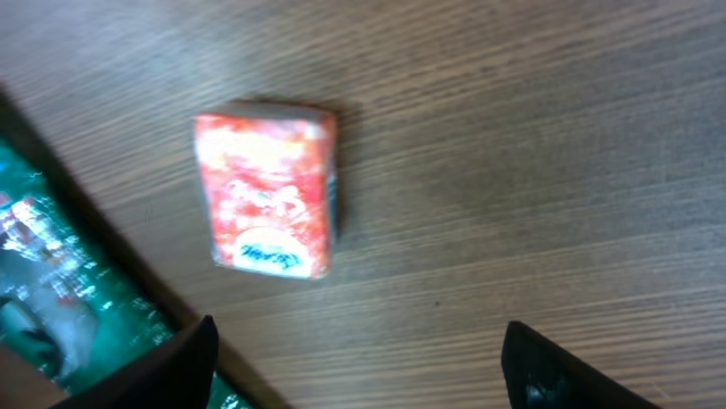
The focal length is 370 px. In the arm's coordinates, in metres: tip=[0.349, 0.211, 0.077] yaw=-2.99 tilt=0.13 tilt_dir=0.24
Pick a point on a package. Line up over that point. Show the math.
Package: at (263, 142)
Spot straight below the gripper: (385, 196)
Error right in the picture ≈ -0.047 m
Error up in the picture ≈ 0.031 m
Picture right, in the arm's axes = (cos(yaw), sin(yaw)) = (cos(-2.99), sin(-2.99)) = (-0.989, -0.151)
Picture up, in the arm's axes = (-sin(yaw), cos(yaw)) = (0.151, -0.989)
Move = error right × picture right + error up × picture up = -0.047 × (-0.989, -0.151) + 0.031 × (0.151, -0.989) = (0.051, -0.024) m
Goal = tip + move = (0.349, 0.211) + (0.051, -0.024) = (0.400, 0.187) m
Length of the move = √(0.051² + (-0.024)²) = 0.056 m
Lined up to begin with (within 0.02 m)? 0.056 ≥ 0.02, so no
